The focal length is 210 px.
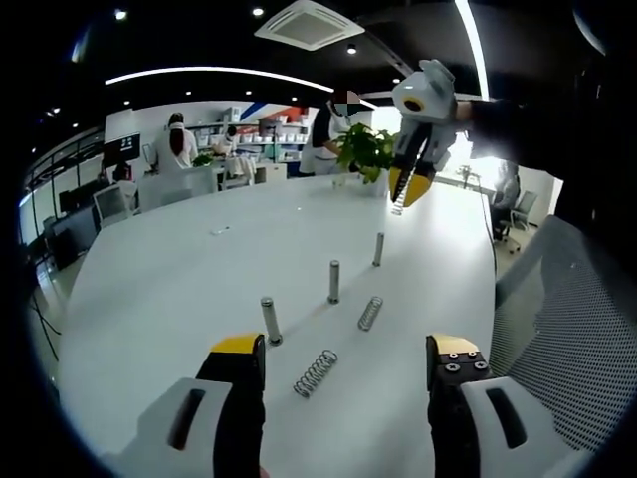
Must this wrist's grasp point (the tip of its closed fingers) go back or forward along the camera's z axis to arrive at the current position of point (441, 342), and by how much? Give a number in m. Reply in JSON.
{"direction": "back", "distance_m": 0.026}

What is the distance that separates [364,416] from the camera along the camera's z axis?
0.130 meters

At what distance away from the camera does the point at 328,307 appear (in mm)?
261

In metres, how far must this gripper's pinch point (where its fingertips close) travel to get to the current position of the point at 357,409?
0.085

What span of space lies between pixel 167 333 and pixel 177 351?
0.117 feet

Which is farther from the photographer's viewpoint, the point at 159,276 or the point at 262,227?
the point at 262,227

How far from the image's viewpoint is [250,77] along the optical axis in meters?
2.971

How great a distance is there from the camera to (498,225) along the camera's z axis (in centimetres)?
237.5

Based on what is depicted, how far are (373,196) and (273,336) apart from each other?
768mm

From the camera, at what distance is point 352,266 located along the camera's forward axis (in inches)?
14.13

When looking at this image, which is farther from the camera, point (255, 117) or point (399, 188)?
point (255, 117)

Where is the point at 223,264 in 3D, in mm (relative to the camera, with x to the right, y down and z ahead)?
(-199, 34, 338)

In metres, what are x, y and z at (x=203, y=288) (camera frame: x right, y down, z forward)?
(-0.199, 0.065, 0.270)

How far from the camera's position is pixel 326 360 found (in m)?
0.186

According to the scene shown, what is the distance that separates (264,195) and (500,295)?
864 millimetres

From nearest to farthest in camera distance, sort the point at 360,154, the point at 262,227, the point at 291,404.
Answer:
1. the point at 291,404
2. the point at 262,227
3. the point at 360,154

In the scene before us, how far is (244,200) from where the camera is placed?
768 millimetres

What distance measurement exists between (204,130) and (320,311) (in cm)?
412.7

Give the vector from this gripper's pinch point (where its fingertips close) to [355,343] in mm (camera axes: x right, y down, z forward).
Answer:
(20, 47, 93)

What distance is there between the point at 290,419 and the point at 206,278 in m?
0.258

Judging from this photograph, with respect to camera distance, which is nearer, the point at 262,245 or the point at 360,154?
the point at 262,245

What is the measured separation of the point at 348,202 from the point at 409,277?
1.605 feet

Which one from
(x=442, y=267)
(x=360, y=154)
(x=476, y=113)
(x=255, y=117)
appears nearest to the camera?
(x=476, y=113)

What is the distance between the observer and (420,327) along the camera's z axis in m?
0.229

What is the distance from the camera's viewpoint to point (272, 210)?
64.3 centimetres

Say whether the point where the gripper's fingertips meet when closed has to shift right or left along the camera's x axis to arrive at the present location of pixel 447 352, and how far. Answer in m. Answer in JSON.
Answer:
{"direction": "right", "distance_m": 0.050}

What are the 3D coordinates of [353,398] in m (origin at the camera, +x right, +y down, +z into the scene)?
(0.017, 0.134, 0.147)
